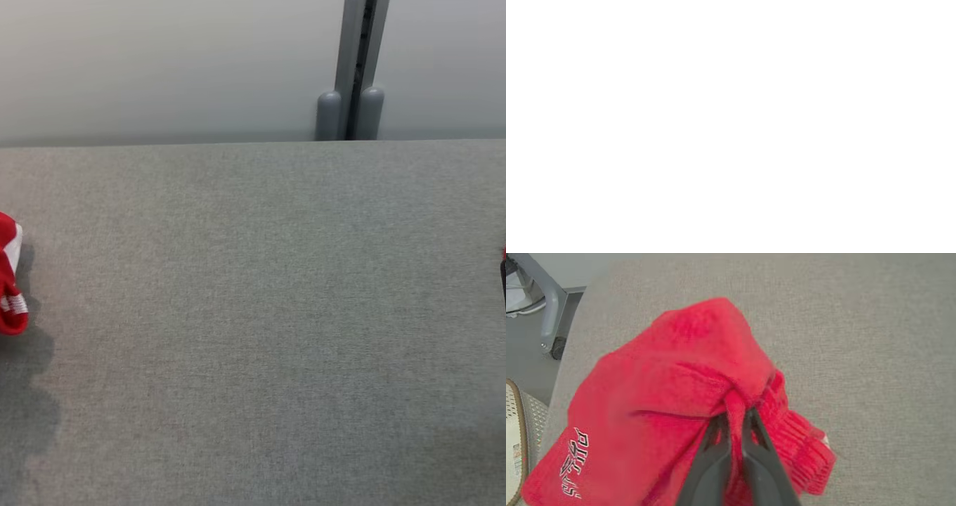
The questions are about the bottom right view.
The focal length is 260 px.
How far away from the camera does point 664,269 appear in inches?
13.80

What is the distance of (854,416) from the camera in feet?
0.733

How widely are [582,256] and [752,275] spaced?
0.540 metres

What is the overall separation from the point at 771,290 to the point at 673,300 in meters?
0.118

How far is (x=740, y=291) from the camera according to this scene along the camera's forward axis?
30.7cm

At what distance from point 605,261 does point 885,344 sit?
0.675 meters

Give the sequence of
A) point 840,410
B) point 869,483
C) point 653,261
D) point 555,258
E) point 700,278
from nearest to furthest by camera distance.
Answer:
point 869,483
point 840,410
point 700,278
point 653,261
point 555,258

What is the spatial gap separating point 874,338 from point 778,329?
0.097 m

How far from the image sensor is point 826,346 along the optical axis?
0.257 metres

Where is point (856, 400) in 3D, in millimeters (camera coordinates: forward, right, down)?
(230, 115, 19)

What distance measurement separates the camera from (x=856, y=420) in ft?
0.727

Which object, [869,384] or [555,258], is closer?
[869,384]

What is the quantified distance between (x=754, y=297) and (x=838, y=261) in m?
0.118

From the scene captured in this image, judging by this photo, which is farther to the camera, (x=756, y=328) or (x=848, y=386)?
(x=756, y=328)

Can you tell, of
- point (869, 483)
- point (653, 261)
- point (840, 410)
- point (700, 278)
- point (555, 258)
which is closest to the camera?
point (869, 483)

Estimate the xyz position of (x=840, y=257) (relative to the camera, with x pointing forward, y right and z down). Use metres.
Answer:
(0.317, 0.136, -0.152)

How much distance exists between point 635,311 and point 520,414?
0.399 m

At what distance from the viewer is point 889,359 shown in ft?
0.795

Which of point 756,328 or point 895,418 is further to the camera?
point 756,328

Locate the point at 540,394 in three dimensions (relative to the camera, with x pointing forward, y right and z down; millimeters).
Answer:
(721, -531, 43)

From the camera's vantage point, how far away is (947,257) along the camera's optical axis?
29.9 centimetres

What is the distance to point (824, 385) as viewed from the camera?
0.784ft

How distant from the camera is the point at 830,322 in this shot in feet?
0.885
